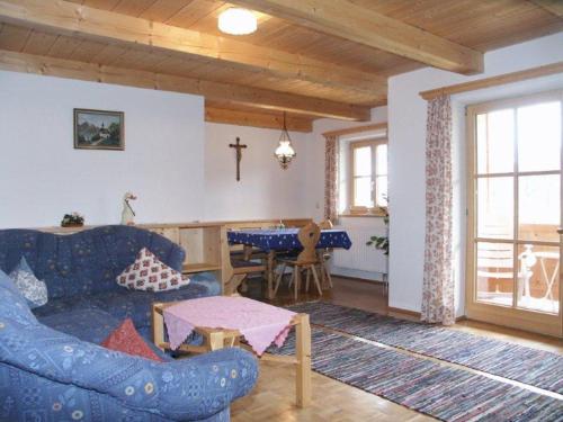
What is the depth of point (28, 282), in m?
3.16
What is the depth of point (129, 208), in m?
4.48
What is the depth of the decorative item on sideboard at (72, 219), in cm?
418.0
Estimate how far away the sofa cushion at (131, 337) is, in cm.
182.4
